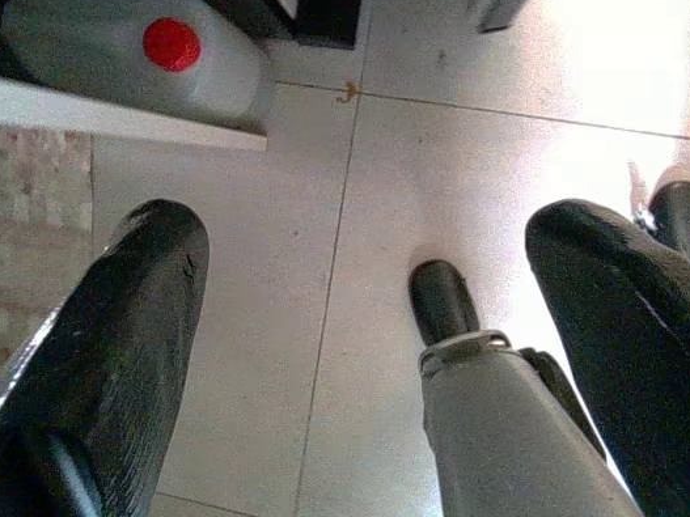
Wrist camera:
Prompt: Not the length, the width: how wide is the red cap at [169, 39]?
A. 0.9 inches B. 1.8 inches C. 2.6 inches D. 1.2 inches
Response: B. 1.8 inches

